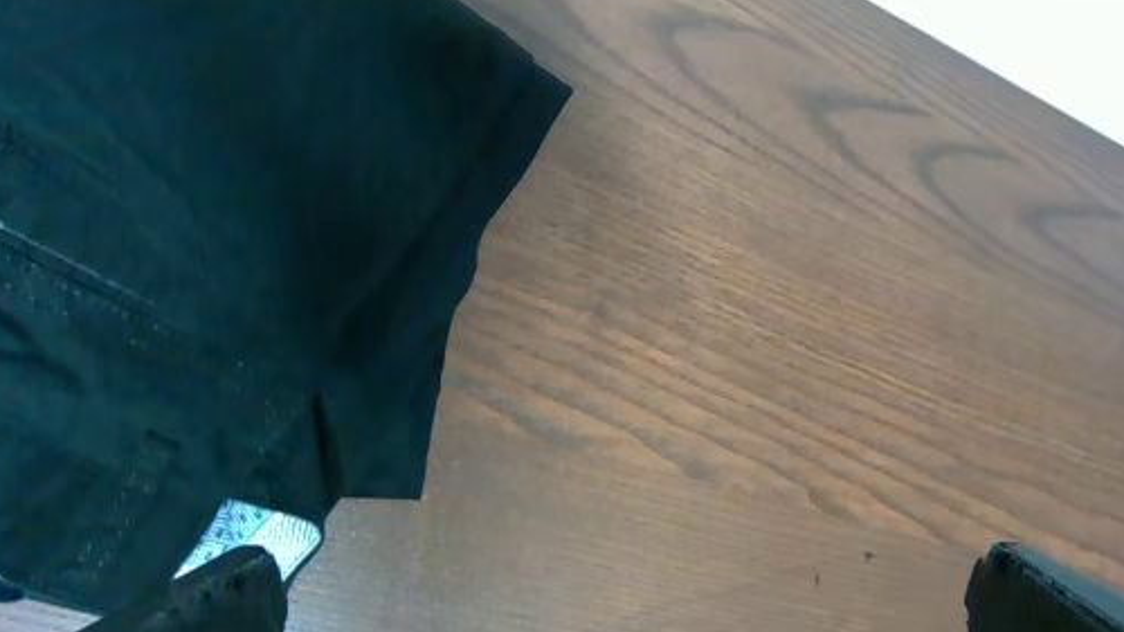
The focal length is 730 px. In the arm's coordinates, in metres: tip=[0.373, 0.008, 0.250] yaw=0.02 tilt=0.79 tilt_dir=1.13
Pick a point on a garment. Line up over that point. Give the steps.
Garment: pixel (228, 124)
Where the gripper would land: (386, 519)
Error right in the picture ≈ -0.074 m
Error up in the picture ≈ 0.139 m
Picture right, in the arm's axes = (cos(yaw), sin(yaw)) = (cos(0.02), sin(0.02)) = (1.000, 0.020)
Picture up, in the arm's axes = (-sin(yaw), cos(yaw)) = (-0.020, 1.000)
Move = error right × picture right + error up × picture up = -0.074 × (1.000, 0.020) + 0.139 × (-0.020, 1.000) = (-0.077, 0.138) m
New position = tip + move = (0.373, 0.008) + (-0.077, 0.138) = (0.296, 0.146) m
Distance to move = √((-0.077)² + 0.138²) = 0.158 m
Lined up already (within 0.02 m)? 0.158 ≥ 0.02, so no
